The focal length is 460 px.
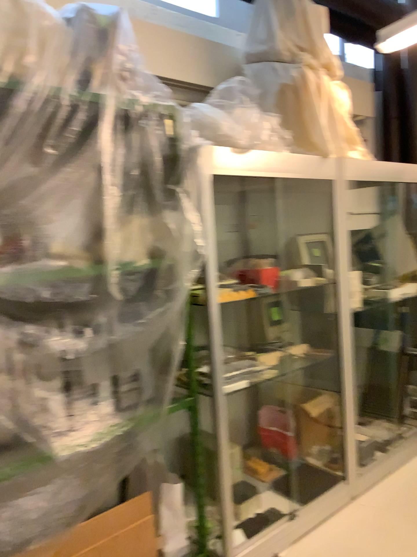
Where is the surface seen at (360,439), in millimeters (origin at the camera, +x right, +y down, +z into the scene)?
(1042, 1137, 3156)

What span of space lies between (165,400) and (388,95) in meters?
3.47

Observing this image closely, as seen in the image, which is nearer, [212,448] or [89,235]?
[89,235]

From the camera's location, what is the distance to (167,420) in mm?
2279

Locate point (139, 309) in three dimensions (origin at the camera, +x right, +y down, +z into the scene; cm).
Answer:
(-27, 15, 184)

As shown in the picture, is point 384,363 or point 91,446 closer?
point 91,446

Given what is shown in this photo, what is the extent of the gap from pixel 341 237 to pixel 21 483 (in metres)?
2.13

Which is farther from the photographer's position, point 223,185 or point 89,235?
point 223,185

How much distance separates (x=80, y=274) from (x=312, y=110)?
1.76 meters

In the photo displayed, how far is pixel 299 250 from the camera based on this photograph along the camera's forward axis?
9.53 ft

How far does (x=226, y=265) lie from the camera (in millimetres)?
2887

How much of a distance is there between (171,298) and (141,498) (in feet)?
2.84

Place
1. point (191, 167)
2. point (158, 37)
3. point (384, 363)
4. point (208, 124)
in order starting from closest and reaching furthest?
point (191, 167)
point (208, 124)
point (158, 37)
point (384, 363)

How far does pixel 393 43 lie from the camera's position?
10.9 ft

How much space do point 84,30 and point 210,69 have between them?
1.27 m

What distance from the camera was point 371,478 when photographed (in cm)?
283

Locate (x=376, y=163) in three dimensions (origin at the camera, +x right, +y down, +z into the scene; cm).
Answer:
(98, -64, 271)

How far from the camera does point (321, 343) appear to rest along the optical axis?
3.63 meters

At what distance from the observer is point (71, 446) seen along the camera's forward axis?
5.59 ft

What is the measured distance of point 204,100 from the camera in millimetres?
2611

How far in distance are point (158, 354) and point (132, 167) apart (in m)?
0.79

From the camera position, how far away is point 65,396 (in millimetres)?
1841

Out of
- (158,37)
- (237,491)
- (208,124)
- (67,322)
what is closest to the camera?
(67,322)
